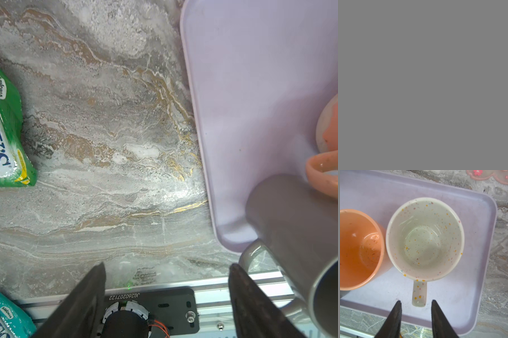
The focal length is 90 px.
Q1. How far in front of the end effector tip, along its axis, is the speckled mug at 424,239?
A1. 12.4 cm

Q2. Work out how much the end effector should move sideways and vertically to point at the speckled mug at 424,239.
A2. 1.8 cm right; 2.2 cm up

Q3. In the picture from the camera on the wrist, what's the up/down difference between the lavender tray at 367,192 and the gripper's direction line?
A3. 10.6 cm up

